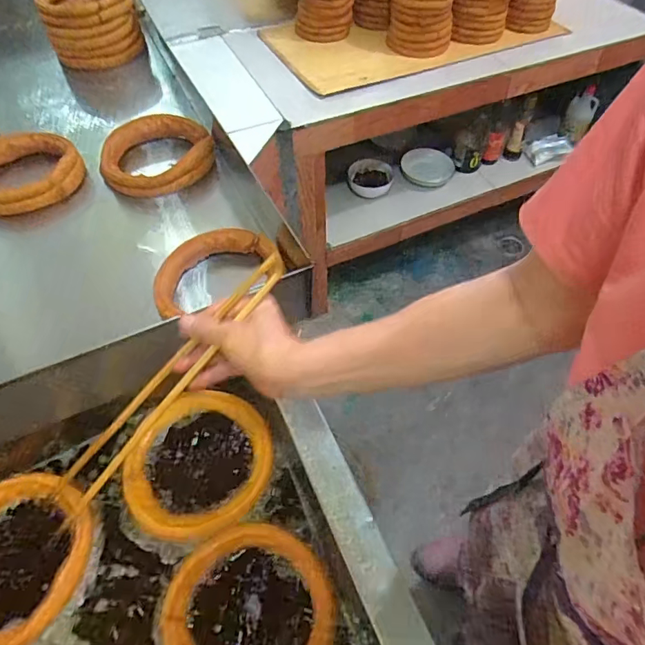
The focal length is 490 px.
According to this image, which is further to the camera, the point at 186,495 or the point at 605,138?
the point at 186,495

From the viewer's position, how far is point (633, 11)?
148.5 cm

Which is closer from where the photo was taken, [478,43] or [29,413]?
[29,413]

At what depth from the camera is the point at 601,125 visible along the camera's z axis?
0.269m

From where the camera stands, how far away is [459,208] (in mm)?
1527

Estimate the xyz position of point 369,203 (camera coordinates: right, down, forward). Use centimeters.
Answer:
(14.3, -36.1, 142.5)

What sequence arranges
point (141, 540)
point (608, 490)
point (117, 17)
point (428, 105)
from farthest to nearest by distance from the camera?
point (428, 105), point (117, 17), point (141, 540), point (608, 490)

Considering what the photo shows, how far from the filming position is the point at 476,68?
1139 millimetres

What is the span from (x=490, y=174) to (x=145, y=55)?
1087mm

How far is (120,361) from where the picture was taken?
52.1 centimetres

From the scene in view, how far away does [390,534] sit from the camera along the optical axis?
4.245ft

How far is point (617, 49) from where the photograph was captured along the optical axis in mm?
1256

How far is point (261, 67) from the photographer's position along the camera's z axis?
1.219 metres

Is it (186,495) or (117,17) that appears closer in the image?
(186,495)

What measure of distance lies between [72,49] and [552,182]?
40.52 inches

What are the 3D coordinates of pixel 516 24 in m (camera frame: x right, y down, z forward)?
(0.549, -0.844, 1.243)

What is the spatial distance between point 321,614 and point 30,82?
4.533 feet

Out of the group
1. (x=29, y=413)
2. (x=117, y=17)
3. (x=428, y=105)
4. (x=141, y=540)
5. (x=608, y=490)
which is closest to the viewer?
(x=608, y=490)

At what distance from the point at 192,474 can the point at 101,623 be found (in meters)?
0.150

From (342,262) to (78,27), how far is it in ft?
2.825

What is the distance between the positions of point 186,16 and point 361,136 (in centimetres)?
60.4

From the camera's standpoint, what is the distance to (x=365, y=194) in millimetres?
1433

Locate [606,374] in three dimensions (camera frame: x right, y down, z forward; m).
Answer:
(0.149, 0.025, 0.254)
